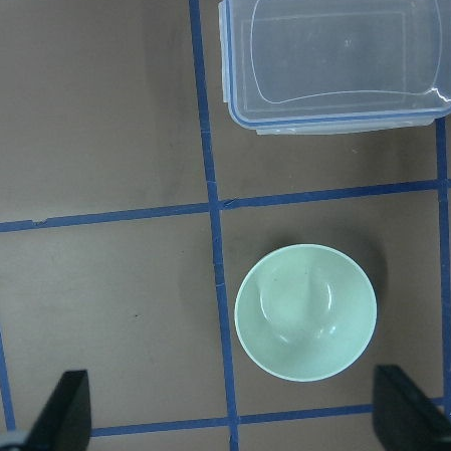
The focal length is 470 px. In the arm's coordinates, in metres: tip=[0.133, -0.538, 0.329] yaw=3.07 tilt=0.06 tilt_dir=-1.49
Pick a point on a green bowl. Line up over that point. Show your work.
Green bowl: at (306, 304)
Where the gripper would land: (209, 247)
Gap right in the picture ≈ 0.102 m
Gap up in the picture ≈ -0.064 m
Picture right, in the arm's axes = (cos(yaw), sin(yaw)) = (cos(3.07), sin(3.07)) = (-0.997, 0.072)
Picture up, in the arm's axes = (-sin(yaw), cos(yaw)) = (-0.072, -0.997)
Move = gap right × picture right + gap up × picture up = 0.102 × (-0.997, 0.072) + (-0.064) × (-0.072, -0.997) = (-0.097, 0.071) m
Target = tip + move = (0.133, -0.538) + (-0.097, 0.071) = (0.036, -0.467) m
Length of the move = √((-0.097)² + 0.071²) = 0.120 m
Lined up before the move (within 0.02 m)? 0.120 ≥ 0.02, so no
